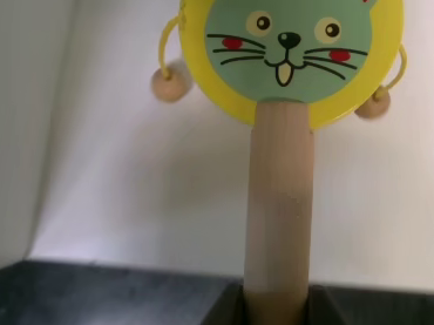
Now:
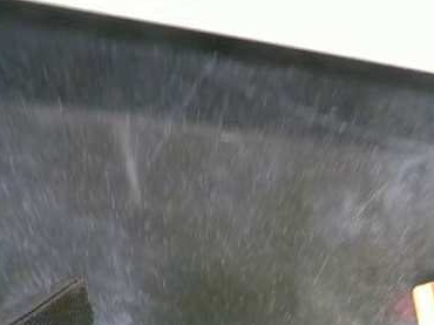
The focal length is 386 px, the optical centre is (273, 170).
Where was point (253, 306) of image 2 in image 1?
out of view
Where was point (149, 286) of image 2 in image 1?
out of view
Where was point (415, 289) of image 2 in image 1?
out of view
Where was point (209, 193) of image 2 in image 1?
out of view
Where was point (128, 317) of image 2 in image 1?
out of view
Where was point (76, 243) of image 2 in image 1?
out of view
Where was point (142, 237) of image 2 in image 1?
out of view
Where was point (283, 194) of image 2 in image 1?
out of view
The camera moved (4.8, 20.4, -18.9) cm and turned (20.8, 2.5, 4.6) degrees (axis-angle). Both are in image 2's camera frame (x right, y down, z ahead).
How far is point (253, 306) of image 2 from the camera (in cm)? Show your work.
In image 1: out of view, so can't triangulate
Depth by eye ≈ 29.9 cm
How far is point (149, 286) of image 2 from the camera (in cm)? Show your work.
In image 1: out of view, so can't triangulate
Depth by eye ≈ 28.8 cm
